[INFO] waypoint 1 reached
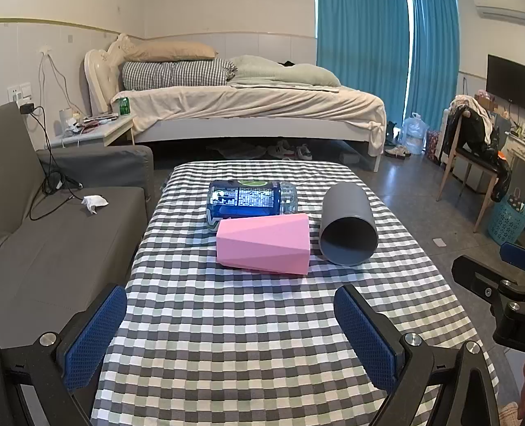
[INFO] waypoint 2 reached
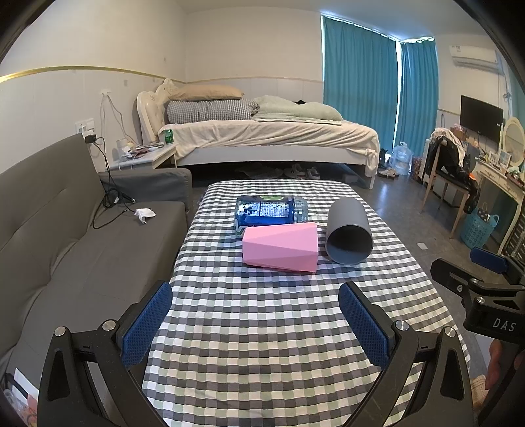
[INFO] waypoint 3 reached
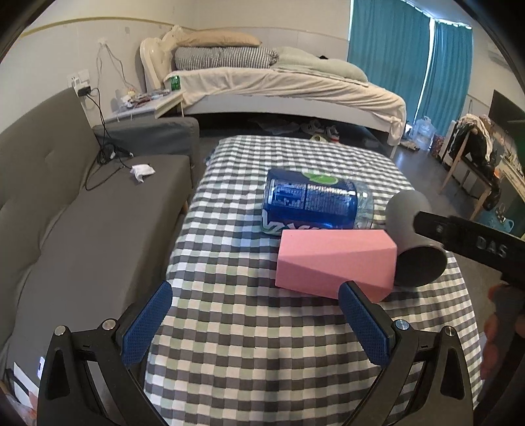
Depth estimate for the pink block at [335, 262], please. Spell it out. Fourteen centimetres
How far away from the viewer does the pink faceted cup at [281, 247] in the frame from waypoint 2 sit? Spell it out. Twenty-five centimetres
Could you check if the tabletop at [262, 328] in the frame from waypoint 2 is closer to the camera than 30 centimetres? Yes
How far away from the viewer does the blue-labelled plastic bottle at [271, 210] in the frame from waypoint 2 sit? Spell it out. Thirty centimetres
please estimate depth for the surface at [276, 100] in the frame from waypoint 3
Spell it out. One hundred twenty-six centimetres
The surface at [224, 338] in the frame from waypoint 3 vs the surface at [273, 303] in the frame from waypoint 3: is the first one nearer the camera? Yes
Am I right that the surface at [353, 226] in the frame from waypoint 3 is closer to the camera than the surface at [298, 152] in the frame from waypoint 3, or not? Yes
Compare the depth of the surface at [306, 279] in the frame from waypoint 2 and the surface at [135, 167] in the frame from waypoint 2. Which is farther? The surface at [135, 167] in the frame from waypoint 2
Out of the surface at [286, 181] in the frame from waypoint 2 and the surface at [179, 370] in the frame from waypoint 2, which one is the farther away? The surface at [286, 181] in the frame from waypoint 2
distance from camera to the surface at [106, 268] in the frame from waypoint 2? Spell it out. Fifty-four centimetres
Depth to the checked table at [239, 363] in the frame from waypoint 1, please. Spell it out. Eighteen centimetres
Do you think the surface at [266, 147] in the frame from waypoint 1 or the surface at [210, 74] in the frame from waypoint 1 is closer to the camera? The surface at [210, 74] in the frame from waypoint 1
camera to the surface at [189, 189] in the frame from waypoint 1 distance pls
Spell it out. Forty-three centimetres
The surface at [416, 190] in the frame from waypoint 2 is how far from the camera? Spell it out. One hundred eighty-seven centimetres
